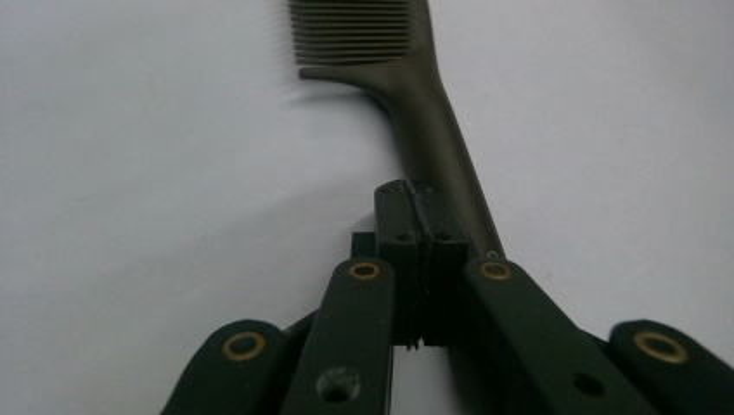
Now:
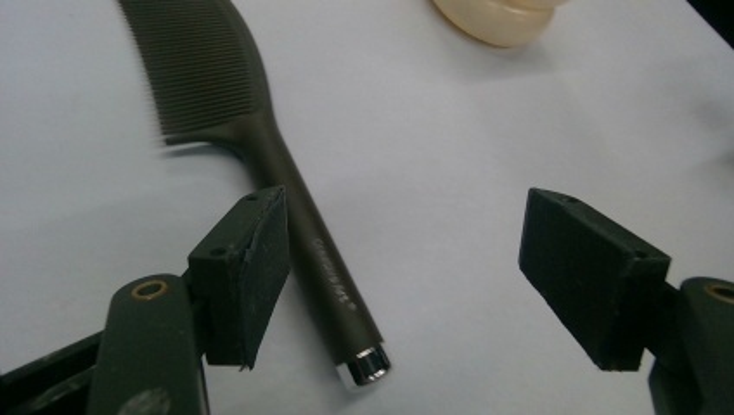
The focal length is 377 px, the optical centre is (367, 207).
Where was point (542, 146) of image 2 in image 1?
[695, 37]
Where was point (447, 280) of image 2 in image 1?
[637, 238]
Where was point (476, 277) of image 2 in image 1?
[664, 226]
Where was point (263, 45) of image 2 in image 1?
out of view
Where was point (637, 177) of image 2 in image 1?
out of view
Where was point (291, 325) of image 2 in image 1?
hidden
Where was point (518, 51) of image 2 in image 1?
out of view
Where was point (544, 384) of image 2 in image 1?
out of view
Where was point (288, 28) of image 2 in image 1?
out of view
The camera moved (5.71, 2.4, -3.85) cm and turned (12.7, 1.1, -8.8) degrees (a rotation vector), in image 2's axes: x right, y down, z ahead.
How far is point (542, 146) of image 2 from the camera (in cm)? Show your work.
In image 1: (695, 37)
Lens distortion: small
Corrected for the turn = (695, 37) rotated by (-12.7, -1.1, 8.8) degrees = (679, 178)
Shift in x = 679 - 542 = 137 px
Pixels from centre = 679 - 367 = 312 px
Depth = (focal length * move right - pixels from centre * move ahead) / shift = (377 * 5.71 - 312 * (-3.85)) / 137 = (2152.67 - (-1201.2)) / 137 = 3353.87 / 137 = 24.5 cm
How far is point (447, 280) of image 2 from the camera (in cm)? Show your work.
In image 1: (637, 238)
Lens distortion: small
Corrected for the turn = (637, 238) rotated by (-12.7, -1.1, 8.8) degrees = (626, 367)
Shift in x = 626 - 447 = 179 px
Pixels from centre = 626 - 367 = 259 px
Depth = (focal length * move right - pixels from centre * move ahead) / shift = (377 * 5.71 - 259 * (-3.85)) / 179 = (2152.67 - (-997.15)) / 179 = 3149.82 / 179 = 17.6 cm
